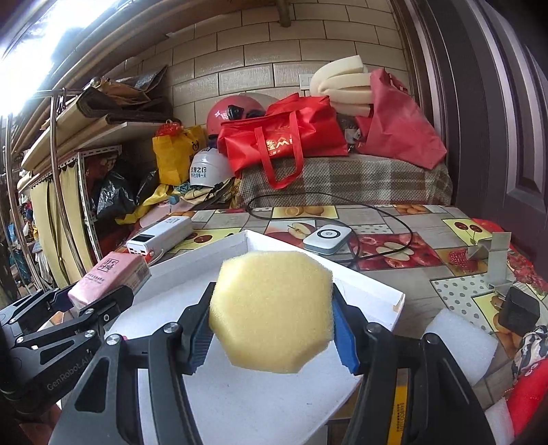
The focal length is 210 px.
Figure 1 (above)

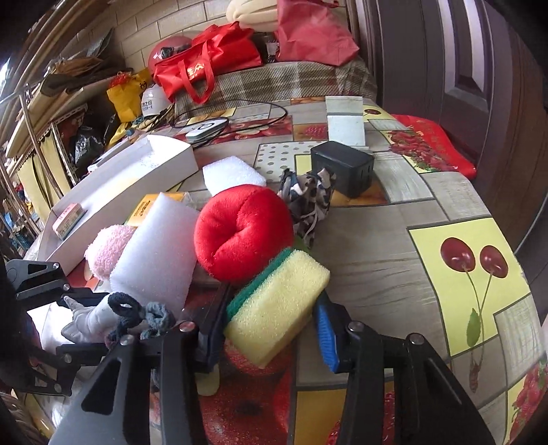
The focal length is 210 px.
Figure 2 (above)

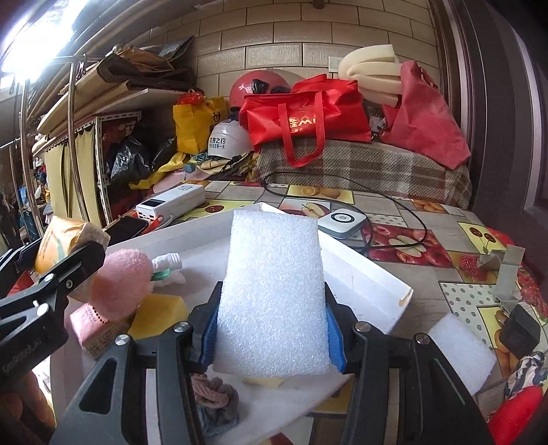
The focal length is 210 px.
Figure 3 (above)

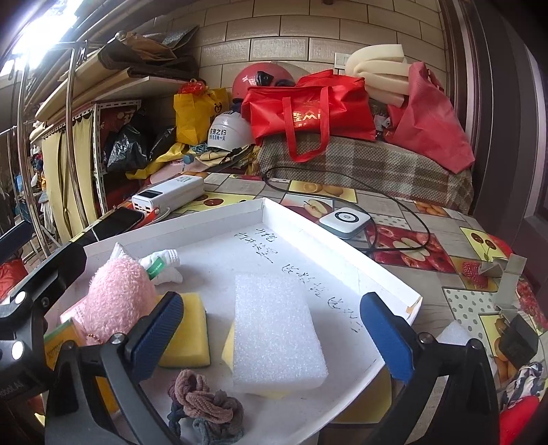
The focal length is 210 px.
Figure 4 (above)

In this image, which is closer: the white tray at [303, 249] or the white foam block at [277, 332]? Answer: The white foam block sits closer.
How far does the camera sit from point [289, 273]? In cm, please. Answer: About 22.6 cm.
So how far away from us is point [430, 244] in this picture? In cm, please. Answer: Estimated at 29.2 cm.
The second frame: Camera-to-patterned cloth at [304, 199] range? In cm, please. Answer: The depth is 15.0 cm.
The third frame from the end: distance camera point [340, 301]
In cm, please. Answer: 13.0 cm or so.
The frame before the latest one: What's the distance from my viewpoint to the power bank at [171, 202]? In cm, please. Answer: 35.9 cm, roughly.
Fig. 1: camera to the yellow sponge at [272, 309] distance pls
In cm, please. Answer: Close to 8.7 cm.
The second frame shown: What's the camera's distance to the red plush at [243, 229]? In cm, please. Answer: Its depth is about 12.5 cm.
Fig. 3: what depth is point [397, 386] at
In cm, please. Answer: Its depth is about 11.1 cm.
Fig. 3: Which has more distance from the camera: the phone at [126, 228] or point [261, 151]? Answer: I'd go with point [261, 151].
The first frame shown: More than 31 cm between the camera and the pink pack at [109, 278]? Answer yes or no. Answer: no
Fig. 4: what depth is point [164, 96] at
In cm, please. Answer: Around 86.4 cm.
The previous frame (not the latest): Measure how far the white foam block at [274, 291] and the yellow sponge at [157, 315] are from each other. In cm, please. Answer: About 10.8 cm apart.
